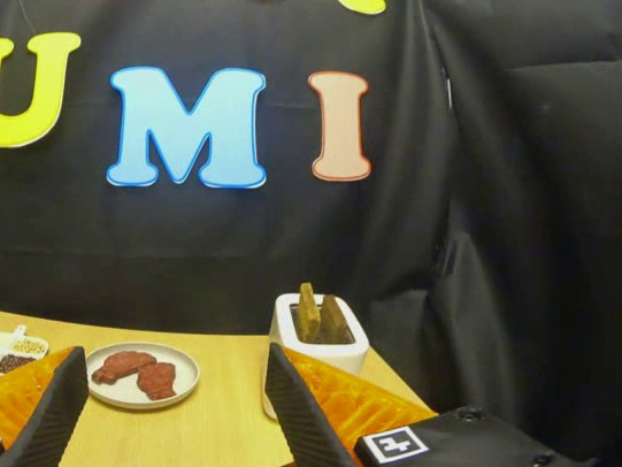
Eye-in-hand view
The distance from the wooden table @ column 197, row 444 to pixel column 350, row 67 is 101 cm.
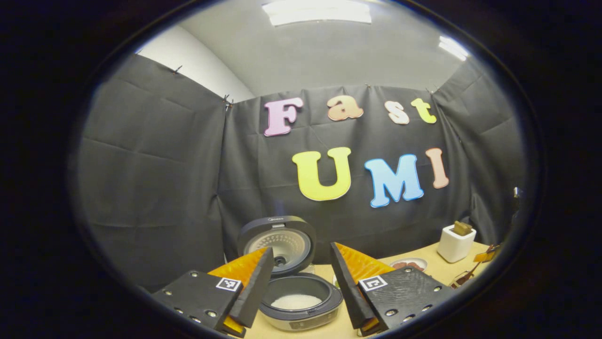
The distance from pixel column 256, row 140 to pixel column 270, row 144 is 12 cm.
